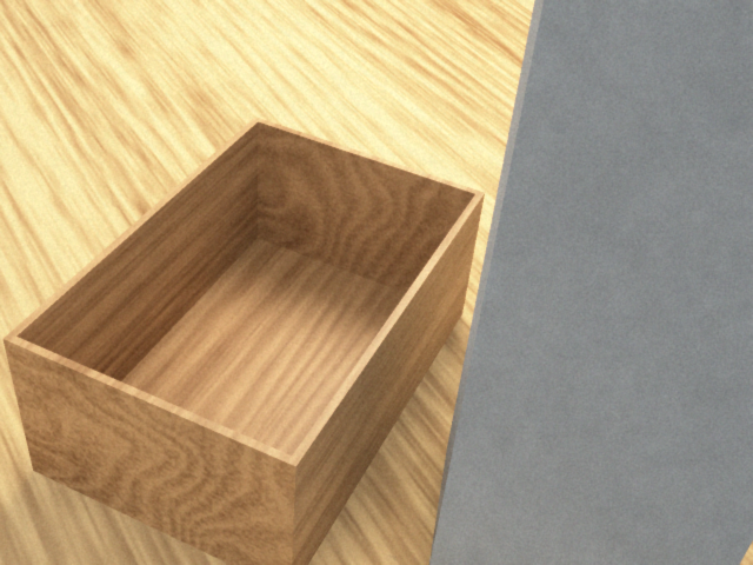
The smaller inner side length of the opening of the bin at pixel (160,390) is 0.101m.
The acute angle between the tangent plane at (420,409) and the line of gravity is 90°.
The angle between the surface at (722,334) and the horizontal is 90°.
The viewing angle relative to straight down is 49°.
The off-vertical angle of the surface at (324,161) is 0°.
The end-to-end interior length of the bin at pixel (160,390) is 0.153m.
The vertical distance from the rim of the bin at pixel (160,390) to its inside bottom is 0.064m.
